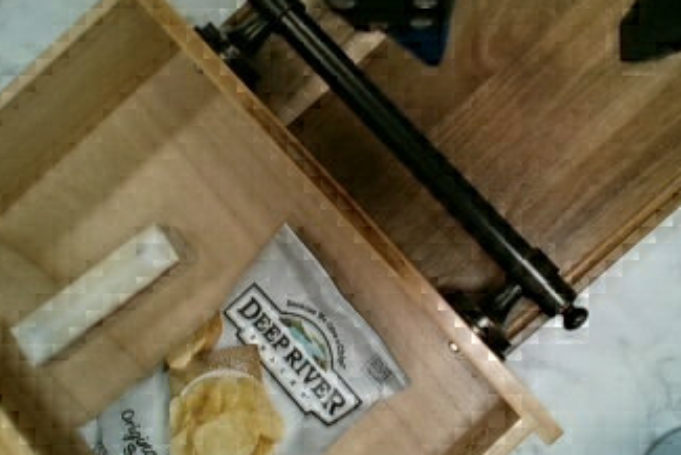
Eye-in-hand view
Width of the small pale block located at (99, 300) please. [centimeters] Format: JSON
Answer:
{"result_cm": 2.9}
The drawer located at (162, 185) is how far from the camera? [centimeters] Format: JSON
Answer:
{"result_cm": 45.3}
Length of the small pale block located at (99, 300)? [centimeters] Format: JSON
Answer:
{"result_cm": 11.1}
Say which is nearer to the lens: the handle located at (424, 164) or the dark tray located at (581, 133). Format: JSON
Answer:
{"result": "handle"}
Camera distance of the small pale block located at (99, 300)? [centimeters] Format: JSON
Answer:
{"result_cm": 41.2}
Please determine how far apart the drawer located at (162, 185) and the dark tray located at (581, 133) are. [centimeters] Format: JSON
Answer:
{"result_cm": 29.3}
